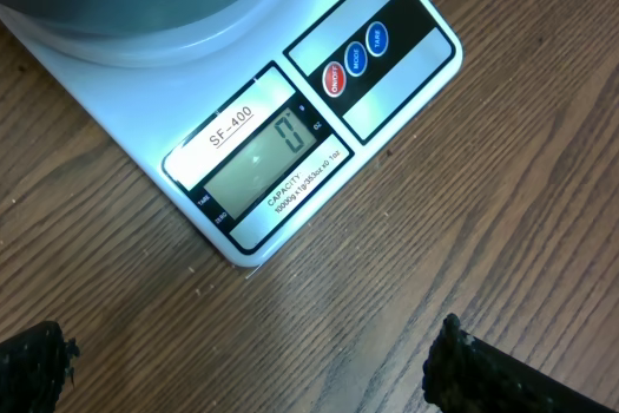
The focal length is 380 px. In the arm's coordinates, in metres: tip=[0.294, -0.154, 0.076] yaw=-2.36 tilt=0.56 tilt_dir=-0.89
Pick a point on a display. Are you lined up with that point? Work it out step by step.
Display: pixel (281, 143)
Where the gripper would land: (242, 298)
Gap right in the image ≈ 0.015 m
Gap up in the image ≈ 0.069 m
Image right, in the arm's axes = (cos(yaw), sin(yaw)) = (cos(-2.36), sin(-2.36)) = (-0.710, -0.704)
Image up, in the arm's axes = (-sin(yaw), cos(yaw)) = (0.704, -0.710)
Move = gap right × image right + gap up × image up = 0.015 × (-0.710, -0.704) + 0.069 × (0.704, -0.710) = (0.038, -0.060) m
New position = tip + move = (0.294, -0.154) + (0.038, -0.060) = (0.332, -0.214) m
Distance to move = √(0.038² + (-0.060)²) = 0.071 m
Lined up (within 0.02 m)? 0.071 ≥ 0.02, so no
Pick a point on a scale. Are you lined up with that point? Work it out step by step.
Scale: pixel (251, 100)
Where the gripper would land: (242, 298)
Gap right in the image ≈ 0.003 m
Gap up in the image ≈ 0.086 m
Image right, in the arm's axes = (cos(yaw), sin(yaw)) = (cos(-2.36), sin(-2.36)) = (-0.710, -0.704)
Image up, in the arm's axes = (-sin(yaw), cos(yaw)) = (0.704, -0.710)
Move = gap right × image right + gap up × image up = 0.003 × (-0.710, -0.704) + 0.086 × (0.704, -0.710) = (0.058, -0.063) m
New position = tip + move = (0.294, -0.154) + (0.058, -0.063) = (0.352, -0.217) m
Distance to move = √(0.058² + (-0.063)²) = 0.086 m
Lined up (within 0.02 m)? 0.086 ≥ 0.02, so no
